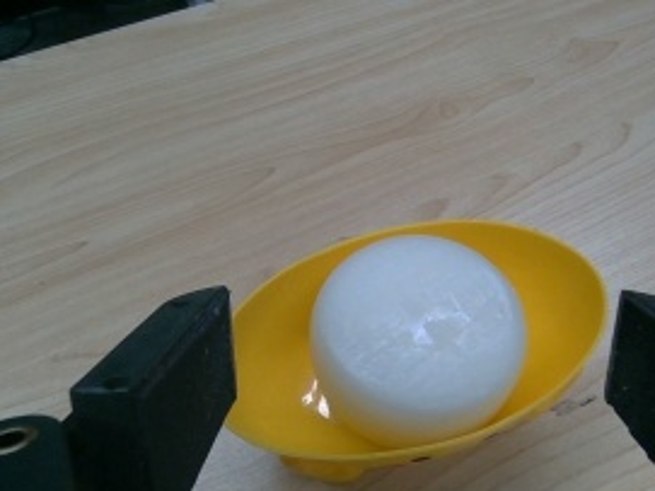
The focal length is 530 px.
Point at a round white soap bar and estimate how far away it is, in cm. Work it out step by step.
Location: (416, 332)
Endpoints: (316, 359), (522, 317)
Size in pixels = sqrt((522 - 316)^2 + (359 - 317)^2) = 210 px
Real size: about 6.2 cm
Distance = focal length * real size / size in pixels = 530 * 6.2 / 210 = 15.6 cm
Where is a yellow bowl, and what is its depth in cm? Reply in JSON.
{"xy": [279, 417], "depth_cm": 16.5}
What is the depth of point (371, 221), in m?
0.254
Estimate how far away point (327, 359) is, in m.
0.152
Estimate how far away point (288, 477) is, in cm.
19.1
